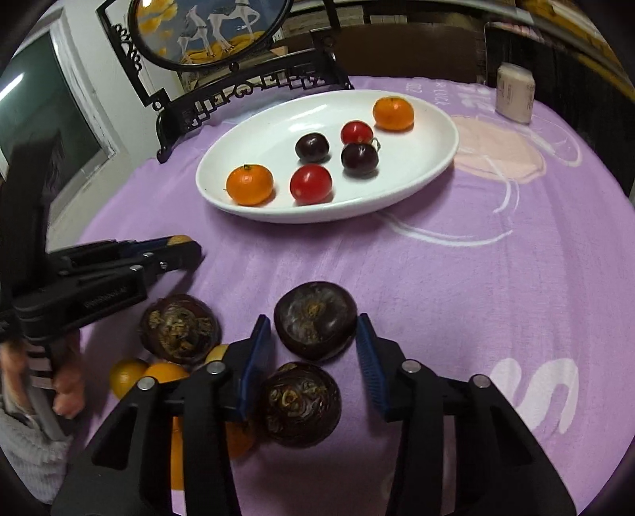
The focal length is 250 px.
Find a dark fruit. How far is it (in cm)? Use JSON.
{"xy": [315, 319], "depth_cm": 11.4}
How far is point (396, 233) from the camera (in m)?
0.158
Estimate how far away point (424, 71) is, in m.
0.701
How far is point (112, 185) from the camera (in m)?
0.911
